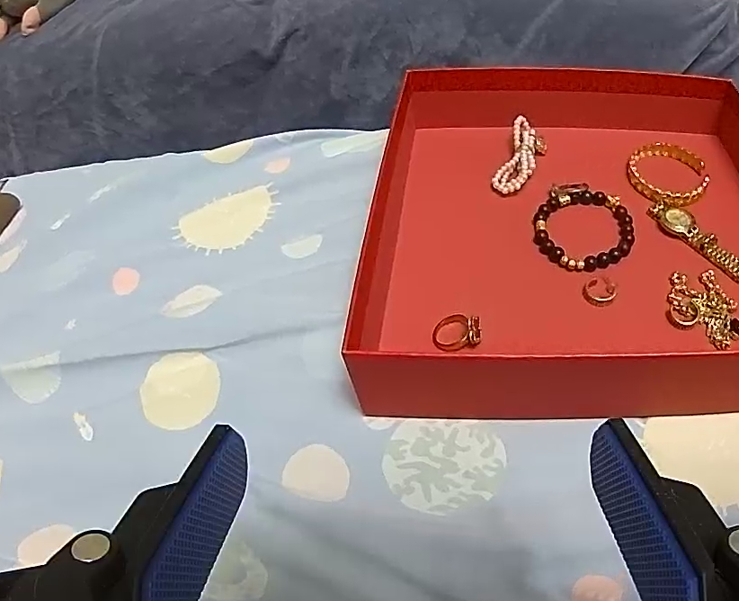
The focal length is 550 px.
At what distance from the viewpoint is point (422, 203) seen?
1.111ft

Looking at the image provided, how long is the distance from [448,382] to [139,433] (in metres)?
0.155

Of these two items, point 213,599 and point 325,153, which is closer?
point 213,599

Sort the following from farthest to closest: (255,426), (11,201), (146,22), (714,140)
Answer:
(146,22) > (11,201) > (714,140) > (255,426)

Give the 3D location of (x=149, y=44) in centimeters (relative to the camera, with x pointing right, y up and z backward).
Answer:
(-36.1, 40.4, -77.9)

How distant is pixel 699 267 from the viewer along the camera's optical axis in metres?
0.272

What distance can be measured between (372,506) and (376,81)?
678 mm

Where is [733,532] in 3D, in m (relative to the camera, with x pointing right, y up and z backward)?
(0.055, -0.037, -0.067)

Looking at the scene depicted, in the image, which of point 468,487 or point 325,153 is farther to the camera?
point 325,153

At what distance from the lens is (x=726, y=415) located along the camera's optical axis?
8.42 inches

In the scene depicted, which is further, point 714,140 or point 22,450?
point 714,140

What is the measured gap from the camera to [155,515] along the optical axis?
8.3 centimetres

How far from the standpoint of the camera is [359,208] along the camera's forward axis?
1.121ft

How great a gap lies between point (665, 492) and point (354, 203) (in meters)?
0.287

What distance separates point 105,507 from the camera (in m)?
0.230

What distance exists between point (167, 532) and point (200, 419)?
187 mm

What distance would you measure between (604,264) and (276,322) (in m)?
0.179

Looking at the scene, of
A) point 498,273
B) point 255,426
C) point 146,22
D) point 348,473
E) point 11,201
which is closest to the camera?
point 348,473

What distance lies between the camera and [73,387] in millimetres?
278

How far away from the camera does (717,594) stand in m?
0.060

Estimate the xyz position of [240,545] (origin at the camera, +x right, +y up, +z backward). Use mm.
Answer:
(-55, -102, -213)

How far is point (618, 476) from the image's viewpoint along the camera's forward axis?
95mm

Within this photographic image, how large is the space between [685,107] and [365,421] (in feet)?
1.026
